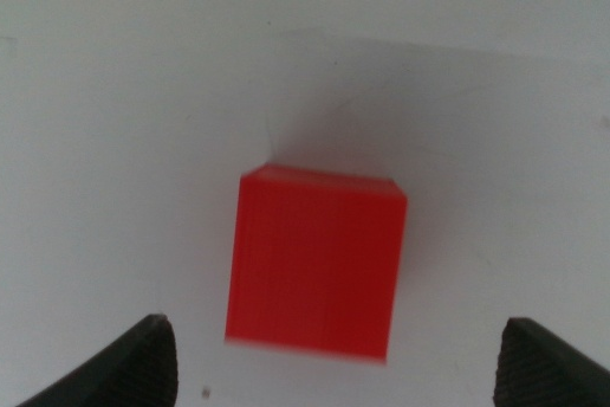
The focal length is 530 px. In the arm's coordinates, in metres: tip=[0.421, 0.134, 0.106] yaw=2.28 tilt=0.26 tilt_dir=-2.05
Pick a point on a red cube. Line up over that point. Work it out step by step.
Red cube: at (317, 263)
Going straight down, the gripper lands at: (344, 298)
Error right in the picture ~ -0.009 m
Error up in the picture ~ 0.011 m
Picture right, in the arm's axes = (cos(yaw), sin(yaw)) = (cos(2.28), sin(2.28)) = (-0.651, 0.759)
Picture up, in the arm's axes = (-sin(yaw), cos(yaw)) = (-0.759, -0.651)
Move = error right * picture right + error up * picture up = -0.009 * (-0.651, 0.759) + 0.011 * (-0.759, -0.651) = (-0.002, -0.014) m
Target = tip + move = (0.421, 0.134) + (-0.002, -0.014) = (0.419, 0.120) m
Length of the move = sqrt((-0.002)**2 + (-0.014)**2) = 0.014 m
Already lined up (within 0.02 m)? 0.014 < 0.02, so yes
